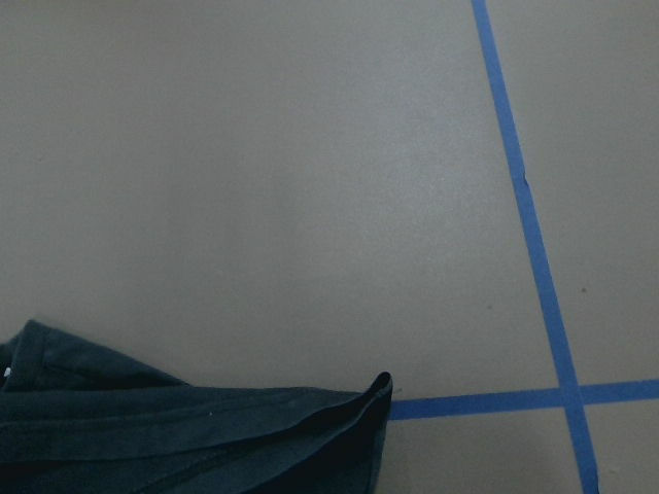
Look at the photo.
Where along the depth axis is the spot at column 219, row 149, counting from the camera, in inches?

around 12.9 inches

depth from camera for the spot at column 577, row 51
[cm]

around 33.4 centimetres

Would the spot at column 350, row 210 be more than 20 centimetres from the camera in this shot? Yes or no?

yes

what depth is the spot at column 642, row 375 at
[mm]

around 256 millimetres

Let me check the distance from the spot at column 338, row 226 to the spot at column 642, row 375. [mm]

around 188 millimetres

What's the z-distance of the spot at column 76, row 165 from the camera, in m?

around 0.333 metres

